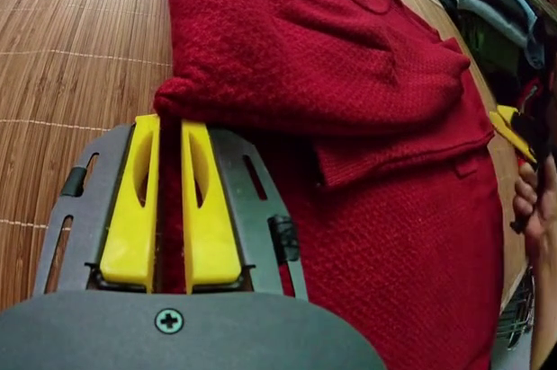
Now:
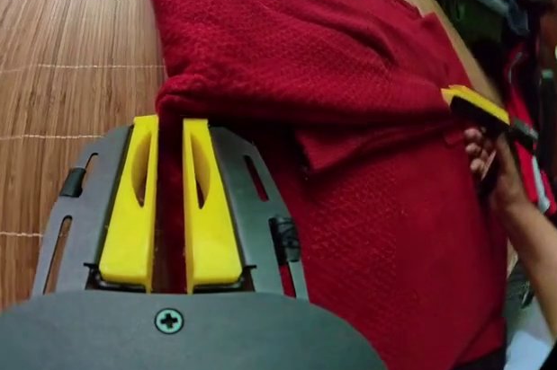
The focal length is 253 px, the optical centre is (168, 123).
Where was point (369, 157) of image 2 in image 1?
[382, 178]
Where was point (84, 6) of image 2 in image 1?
out of view
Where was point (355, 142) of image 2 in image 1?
[370, 161]
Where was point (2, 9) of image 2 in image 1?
out of view
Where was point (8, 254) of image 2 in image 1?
out of view
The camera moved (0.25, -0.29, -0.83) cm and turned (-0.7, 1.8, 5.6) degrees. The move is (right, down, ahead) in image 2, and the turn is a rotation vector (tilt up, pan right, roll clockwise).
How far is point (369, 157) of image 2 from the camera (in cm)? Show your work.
In image 1: (382, 178)
Lens distortion: too large to triangulate
Estimated depth ≈ 17.9 cm
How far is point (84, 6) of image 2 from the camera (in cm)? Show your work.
In image 1: out of view, so can't triangulate
Estimated depth ≈ 22.5 cm
